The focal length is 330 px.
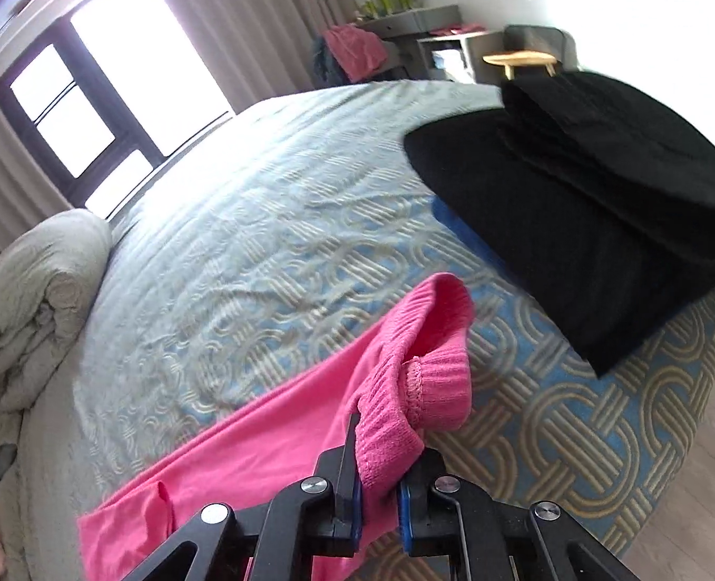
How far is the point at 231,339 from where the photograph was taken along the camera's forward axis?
311mm

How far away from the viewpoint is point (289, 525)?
2.29 inches

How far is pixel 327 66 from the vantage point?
1.611 m

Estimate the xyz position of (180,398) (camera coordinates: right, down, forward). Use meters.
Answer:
(-0.188, 0.106, 0.292)

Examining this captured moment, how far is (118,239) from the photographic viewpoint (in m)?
0.921

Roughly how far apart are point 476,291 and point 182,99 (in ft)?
7.536

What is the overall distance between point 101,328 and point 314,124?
0.634 m

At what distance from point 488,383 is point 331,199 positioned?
294 millimetres

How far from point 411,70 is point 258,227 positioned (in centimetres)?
211.0

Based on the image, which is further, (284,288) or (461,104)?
(461,104)

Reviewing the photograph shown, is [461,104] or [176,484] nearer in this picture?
[176,484]

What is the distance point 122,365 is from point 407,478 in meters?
0.494

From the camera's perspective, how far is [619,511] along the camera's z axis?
10.0 centimetres

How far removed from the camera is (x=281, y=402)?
0.707ft

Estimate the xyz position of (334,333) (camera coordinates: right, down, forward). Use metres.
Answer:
(-0.018, 0.034, 0.258)

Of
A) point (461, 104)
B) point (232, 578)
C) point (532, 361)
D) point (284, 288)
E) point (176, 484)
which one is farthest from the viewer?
point (461, 104)

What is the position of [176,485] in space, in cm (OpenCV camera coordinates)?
(-15.9, 15.8, 20.9)

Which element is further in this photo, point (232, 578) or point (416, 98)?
point (416, 98)

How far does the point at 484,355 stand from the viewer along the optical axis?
7.75 inches

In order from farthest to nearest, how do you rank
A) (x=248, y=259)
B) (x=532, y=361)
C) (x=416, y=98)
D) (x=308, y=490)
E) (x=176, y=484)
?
(x=416, y=98), (x=248, y=259), (x=176, y=484), (x=532, y=361), (x=308, y=490)

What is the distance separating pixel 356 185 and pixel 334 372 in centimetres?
26.1

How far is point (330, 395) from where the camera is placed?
0.208m

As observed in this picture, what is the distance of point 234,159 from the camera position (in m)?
0.746
